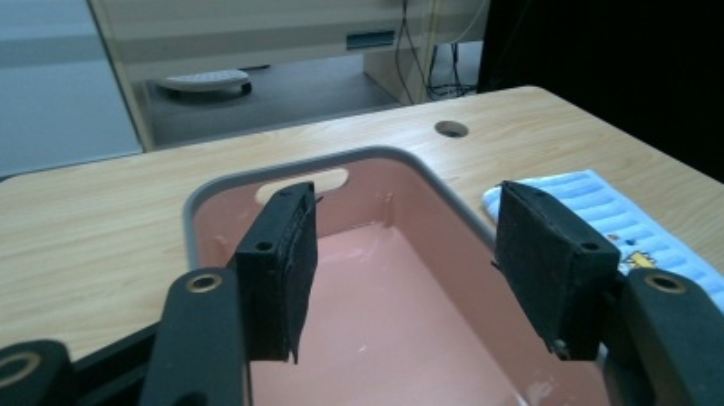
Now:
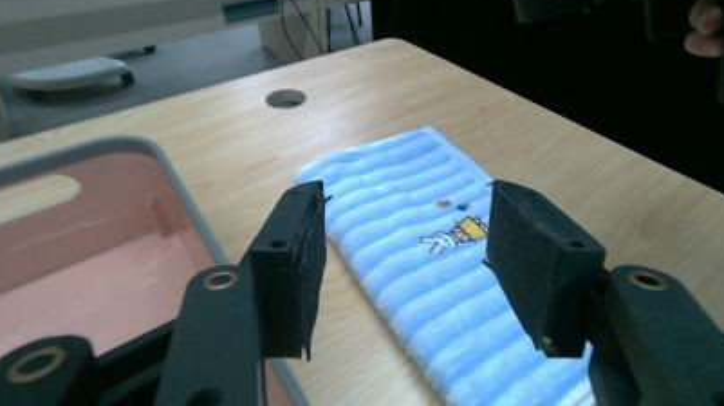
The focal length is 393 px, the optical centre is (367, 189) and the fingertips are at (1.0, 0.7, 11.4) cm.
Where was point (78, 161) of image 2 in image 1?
[357, 160]
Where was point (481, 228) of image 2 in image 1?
[649, 261]
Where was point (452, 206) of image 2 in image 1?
[621, 240]
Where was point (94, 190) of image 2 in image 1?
[355, 183]
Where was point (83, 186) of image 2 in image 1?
[348, 179]
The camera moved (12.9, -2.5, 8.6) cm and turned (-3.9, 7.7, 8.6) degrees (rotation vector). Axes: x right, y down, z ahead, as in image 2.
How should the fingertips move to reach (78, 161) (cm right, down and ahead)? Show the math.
Match in image 1: (357, 160)
Lens distortion: small
Without the rotation = (357, 160) rotated by (3.9, -7.7, -8.6) degrees = (297, 138)
Shift in x = 297 - 78 = 219 px
Pixels from centre = 297 - 367 = -70 px
Depth = (focal length × move right - pixels from centre × move ahead) / shift = (393 × 12.9 - (-70) × 8.6) / 219 = (5069.7 - (-602)) / 219 = 5671.7 / 219 = 25.9 cm
Right of the camera ≈ -19.2 cm
Down from the camera ≈ -1.9 cm
From the fingertips = (right, down, depth) - fingertips = (-19.2, -1.9, 25.9) - (1.0, 0.7, 11.4) = (-20.2, -2.6, 14.5) cm
If I closed now, would that point be between the fingertips? no
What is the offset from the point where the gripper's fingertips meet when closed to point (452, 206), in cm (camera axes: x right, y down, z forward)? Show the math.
Match in image 1: (621, 240)
Lens distortion: small
Without the rotation = (621, 240) rotated by (3.9, -7.7, -8.6) degrees = (554, 179)
Shift in x = 554 - 452 = 102 px
Pixels from centre = 554 - 367 = 187 px
Depth = (focal length × move right - pixels from centre × move ahead) / shift = (393 × 12.9 - 187 × 8.6) / 102 = (5069.7 - 1608.2) / 102 = 3461.5 / 102 = 33.9 cm
Right of the camera = (x - centre x) × depth / focal length = (452 - 367) × 33.9 / 393 = 7.3 cm
Down from the camera = (y - centre y) × depth / focal length = (206 - 189) × 33.9 / 393 = 1.5 cm
From the fingertips = (right, down, depth) - fingertips = (7.3, 1.5, 33.9) - (1.0, 0.7, 11.4) = (6.3, 0.8, 22.5) cm
If I closed now, would that point be between the fingertips? no
